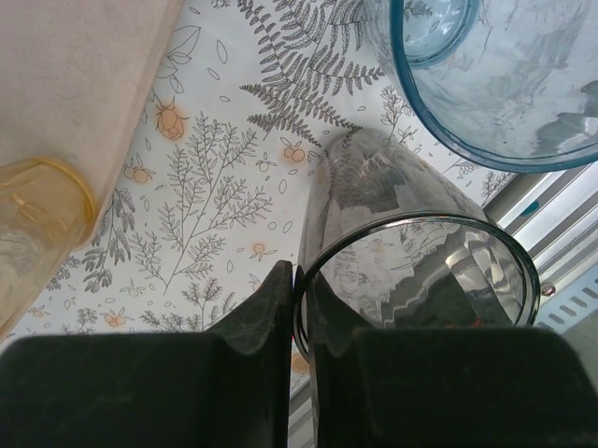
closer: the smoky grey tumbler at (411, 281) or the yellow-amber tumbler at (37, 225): smoky grey tumbler
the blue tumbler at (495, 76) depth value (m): 0.214
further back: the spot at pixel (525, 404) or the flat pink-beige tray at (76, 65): flat pink-beige tray at (76, 65)
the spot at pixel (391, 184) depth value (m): 0.140
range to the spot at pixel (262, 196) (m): 0.257
